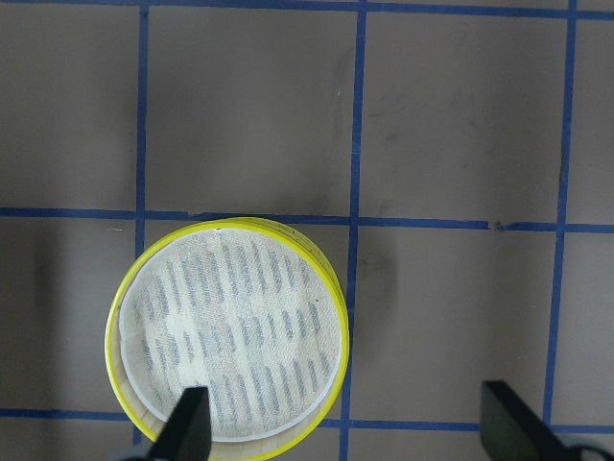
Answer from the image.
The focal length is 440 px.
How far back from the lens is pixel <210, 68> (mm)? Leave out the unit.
498
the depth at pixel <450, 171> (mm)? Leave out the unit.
505
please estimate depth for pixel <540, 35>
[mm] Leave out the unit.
496
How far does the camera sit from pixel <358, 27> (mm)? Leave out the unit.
495
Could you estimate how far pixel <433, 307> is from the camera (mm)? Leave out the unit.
515
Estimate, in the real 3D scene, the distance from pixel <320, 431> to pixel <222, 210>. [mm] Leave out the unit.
285
